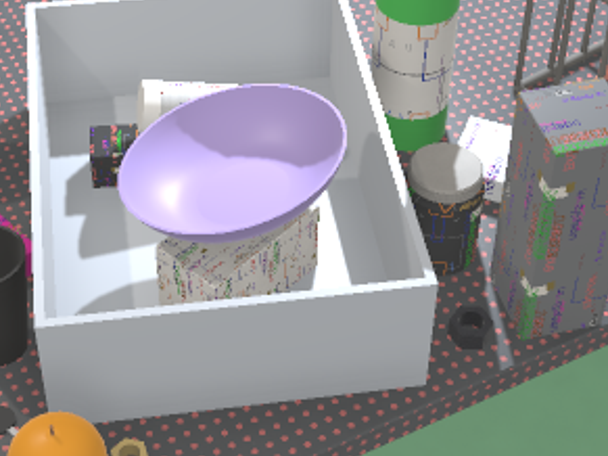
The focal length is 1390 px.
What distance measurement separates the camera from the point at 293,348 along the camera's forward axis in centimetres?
107.4

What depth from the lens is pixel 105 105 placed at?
53.67 inches

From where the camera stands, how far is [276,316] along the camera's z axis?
1.045 m

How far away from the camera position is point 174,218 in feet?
3.752

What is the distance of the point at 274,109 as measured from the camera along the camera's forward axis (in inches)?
47.17

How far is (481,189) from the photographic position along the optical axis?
1170 millimetres

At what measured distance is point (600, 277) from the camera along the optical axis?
1136mm

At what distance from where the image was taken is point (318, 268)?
1216 mm

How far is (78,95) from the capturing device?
136.4cm
